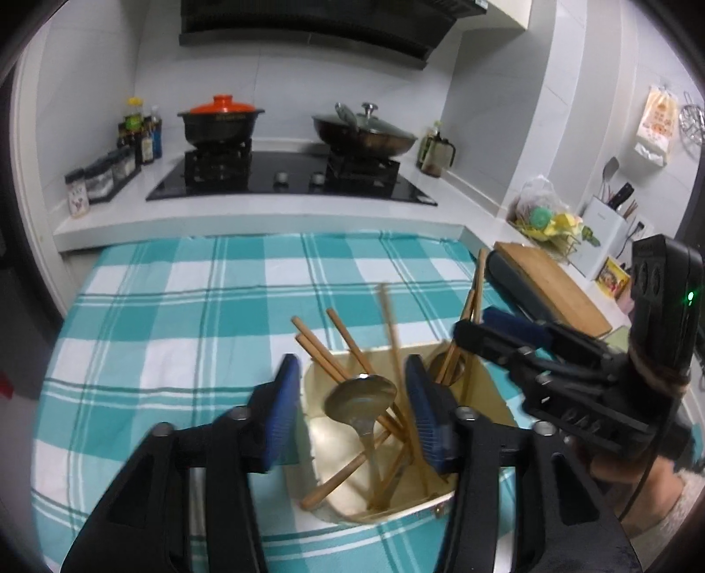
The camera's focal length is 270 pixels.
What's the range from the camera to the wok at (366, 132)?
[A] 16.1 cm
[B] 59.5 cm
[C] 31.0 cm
[B] 59.5 cm
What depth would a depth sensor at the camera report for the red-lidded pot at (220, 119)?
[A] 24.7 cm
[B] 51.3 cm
[B] 51.3 cm
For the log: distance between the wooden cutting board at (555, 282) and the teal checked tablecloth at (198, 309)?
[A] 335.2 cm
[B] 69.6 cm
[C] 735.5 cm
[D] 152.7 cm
[B] 69.6 cm
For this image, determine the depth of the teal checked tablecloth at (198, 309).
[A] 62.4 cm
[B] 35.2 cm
[B] 35.2 cm
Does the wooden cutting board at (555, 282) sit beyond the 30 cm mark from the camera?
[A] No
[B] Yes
[B] Yes
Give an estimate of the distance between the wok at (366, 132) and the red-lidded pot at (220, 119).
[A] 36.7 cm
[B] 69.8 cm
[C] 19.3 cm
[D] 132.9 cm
[A] 36.7 cm
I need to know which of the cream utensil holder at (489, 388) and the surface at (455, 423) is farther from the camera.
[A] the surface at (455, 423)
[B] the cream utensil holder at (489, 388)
[B] the cream utensil holder at (489, 388)
